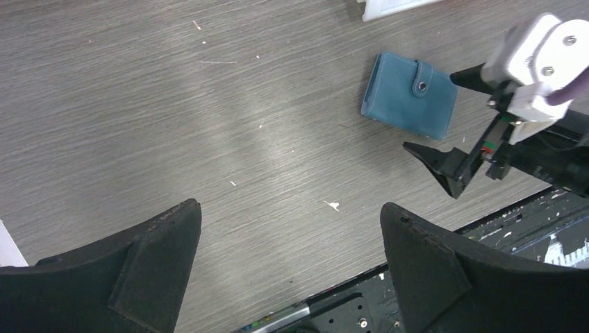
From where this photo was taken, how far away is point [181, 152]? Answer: Maybe 314mm.
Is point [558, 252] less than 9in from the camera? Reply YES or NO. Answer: NO
